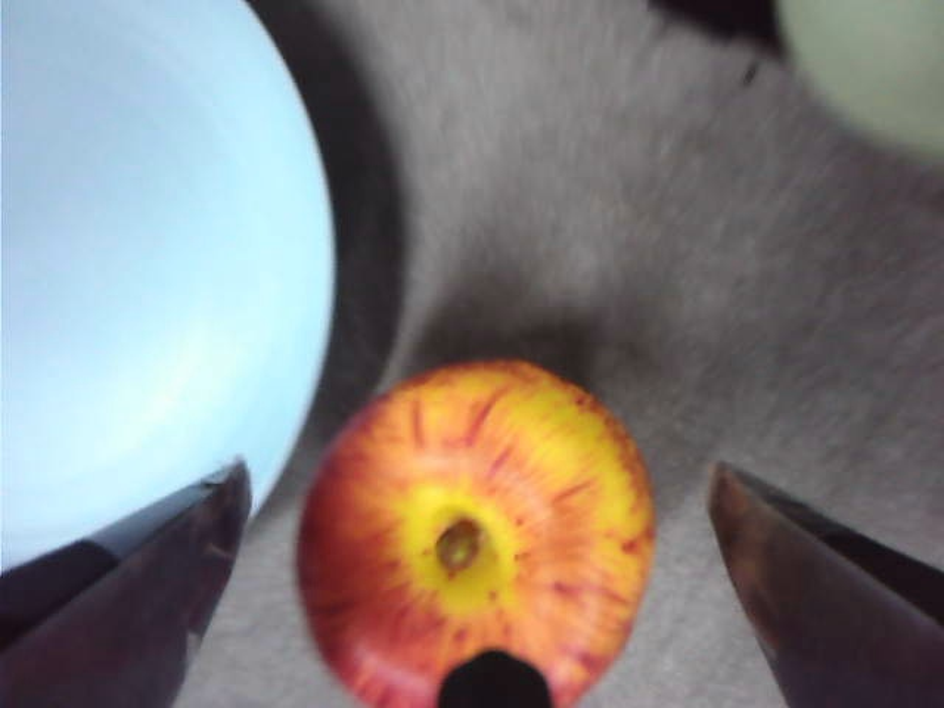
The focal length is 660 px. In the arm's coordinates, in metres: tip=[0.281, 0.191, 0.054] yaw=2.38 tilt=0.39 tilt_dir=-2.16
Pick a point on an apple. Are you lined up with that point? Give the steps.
Apple: pixel (480, 519)
Going straight down, the gripper lands at: (483, 480)
Error right in the picture ≈ 0.001 m
Error up in the picture ≈ -0.004 m
Picture right, in the arm's axes = (cos(yaw), sin(yaw)) = (cos(2.38), sin(2.38)) = (-0.724, 0.690)
Picture up, in the arm's axes = (-sin(yaw), cos(yaw)) = (-0.690, -0.724)
Move = error right × picture right + error up × picture up = 0.001 × (-0.724, 0.690) + (-0.004) × (-0.690, -0.724) = (0.002, 0.004) m
Goal = tip + move = (0.281, 0.191) + (0.002, 0.004) = (0.283, 0.195) m
Length of the move = √(0.002² + 0.004²) = 0.004 m
Lined up (within 0.02 m)? 0.004 < 0.02, so yes
